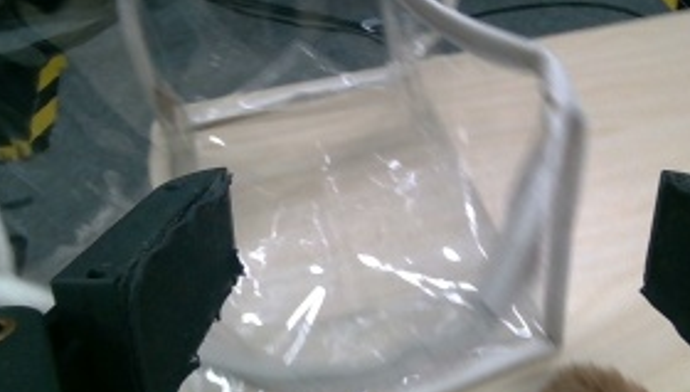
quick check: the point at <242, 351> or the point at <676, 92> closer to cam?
point at <242, 351>
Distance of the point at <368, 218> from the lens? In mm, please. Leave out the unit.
361
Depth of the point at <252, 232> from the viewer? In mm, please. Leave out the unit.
359
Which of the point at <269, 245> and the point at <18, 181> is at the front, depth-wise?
point at <269, 245>
